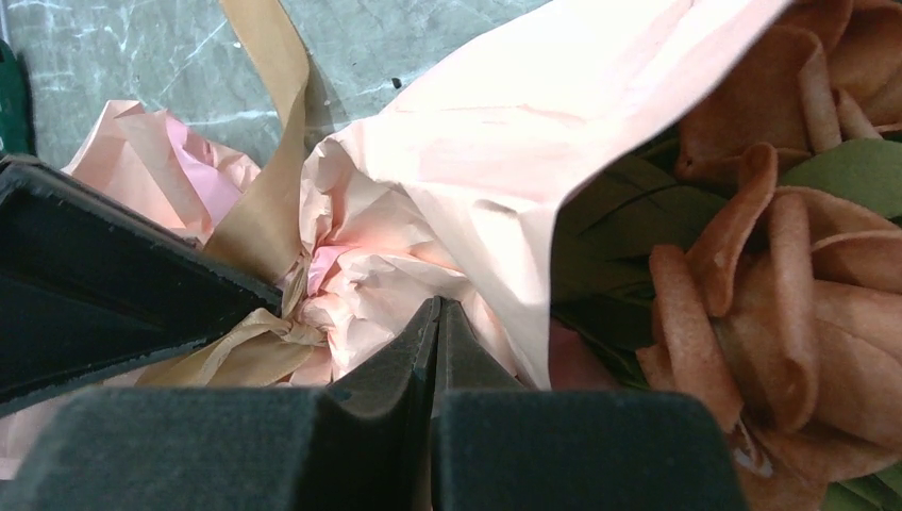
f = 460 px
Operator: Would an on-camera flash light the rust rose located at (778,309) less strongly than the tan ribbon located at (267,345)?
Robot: No
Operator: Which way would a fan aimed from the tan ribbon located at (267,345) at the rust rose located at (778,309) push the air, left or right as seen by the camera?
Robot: Right
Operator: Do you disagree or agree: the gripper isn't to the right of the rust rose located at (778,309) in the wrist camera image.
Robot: Agree
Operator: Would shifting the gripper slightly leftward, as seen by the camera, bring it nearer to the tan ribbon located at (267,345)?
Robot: Yes
